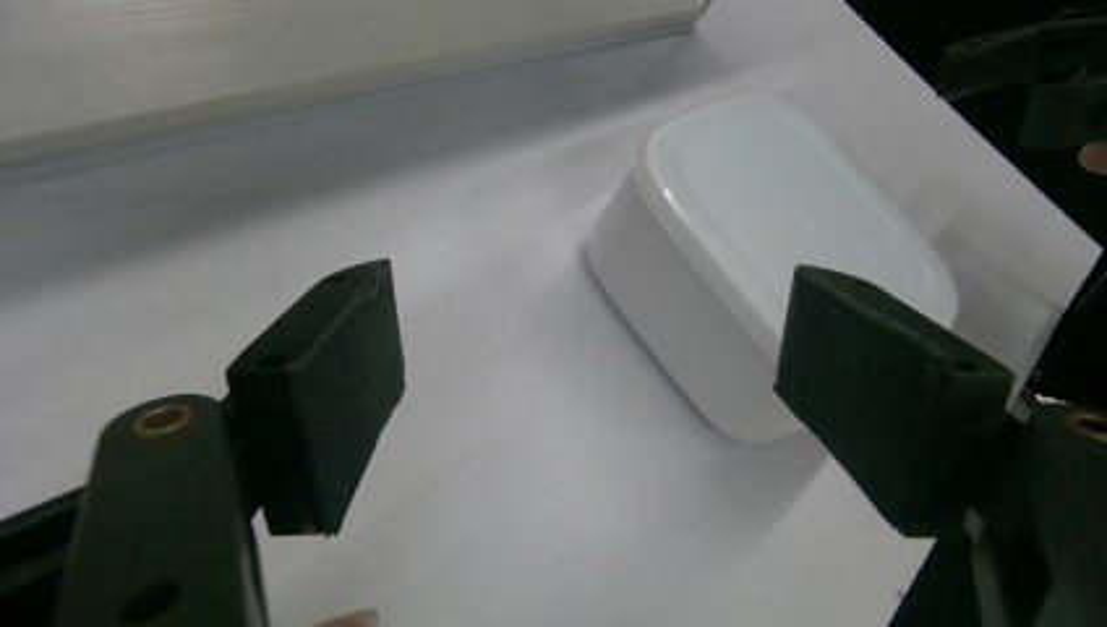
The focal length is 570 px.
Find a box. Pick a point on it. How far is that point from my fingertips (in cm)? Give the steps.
Where the fingertips would meet: at (604, 323), depth ≈ 11.2 cm
Box: at (771, 223), depth ≈ 20.3 cm
Ahead = object depth - fingertip depth = 20.3 - 11.2 = 9.1 cm
Right of the fingertips ≈ 6.8 cm
Down from the fingertips ≈ -3.4 cm
Straight-line distance = √(ahead² + right² + down²) = √(9.1² + 6.8² + (-3.4)²) = 11.9 cm
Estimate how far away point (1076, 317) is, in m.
0.391
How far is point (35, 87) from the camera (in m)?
0.175
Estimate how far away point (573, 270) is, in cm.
24.1
